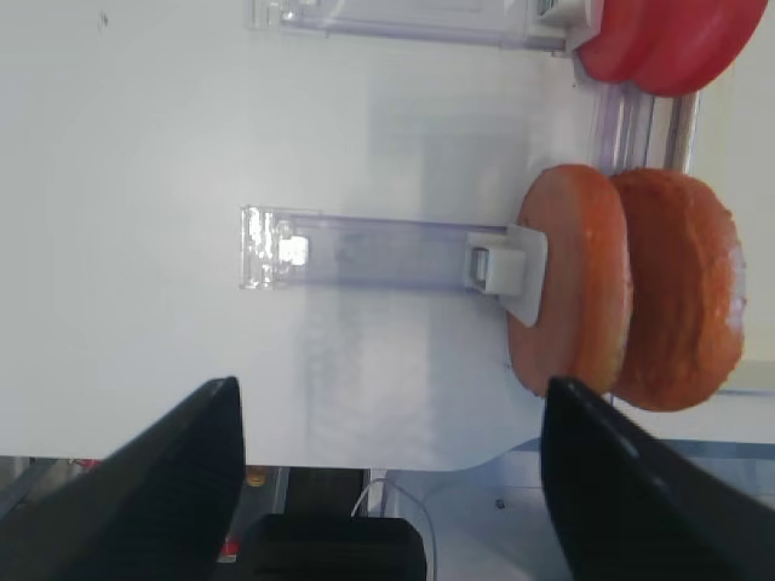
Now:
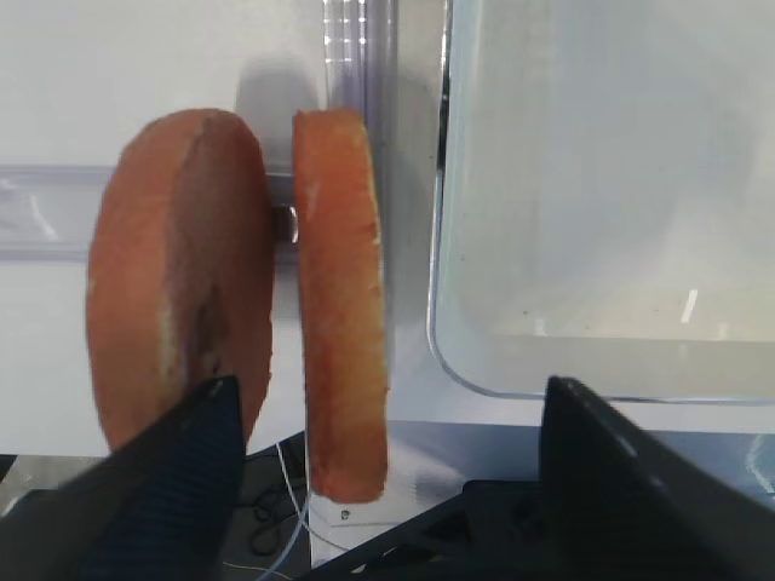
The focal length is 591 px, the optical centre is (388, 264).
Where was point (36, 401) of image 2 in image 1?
[318, 412]
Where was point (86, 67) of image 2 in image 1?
[432, 155]
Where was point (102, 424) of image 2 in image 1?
[587, 317]
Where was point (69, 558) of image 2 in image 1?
on the gripper
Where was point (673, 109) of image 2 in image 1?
out of view
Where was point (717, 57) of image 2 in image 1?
out of view
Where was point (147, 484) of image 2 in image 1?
on the gripper
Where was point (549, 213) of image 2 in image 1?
hidden
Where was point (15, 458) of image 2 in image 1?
[272, 474]
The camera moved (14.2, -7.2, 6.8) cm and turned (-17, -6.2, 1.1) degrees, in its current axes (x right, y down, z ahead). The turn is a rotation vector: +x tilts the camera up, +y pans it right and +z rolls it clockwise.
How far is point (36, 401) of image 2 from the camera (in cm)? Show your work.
Same point in image 1: (318, 412)
Lens distortion: small
Without the rotation = (318, 412) rotated by (17, 6.2, -1.1) degrees = (385, 234)
Shift in x = 385 - 36 = 349 px
Pixels from centre = 385 - 388 = -3 px
Depth = (focal length * move right - pixels from centre * move ahead) / shift = (591 * 14.2 - (-3) * 6.8) / 349 = (8392.2 - (-20.4)) / 349 = 8412.6 / 349 = 24.1 cm
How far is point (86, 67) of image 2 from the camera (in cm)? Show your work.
Same point in image 1: (432, 155)
Lens distortion: small
Without the rotation = (432, 155) rotated by (17, 6.2, -1.1) degrees = (502, -48)
Shift in x = 502 - 86 = 416 px
Pixels from centre = 502 - 388 = 114 px
Depth = (focal length * move right - pixels from centre * move ahead) / shift = (591 * 14.2 - 114 * 6.8) / 416 = (8392.2 - 775.2) / 416 = 7617 / 416 = 18.3 cm
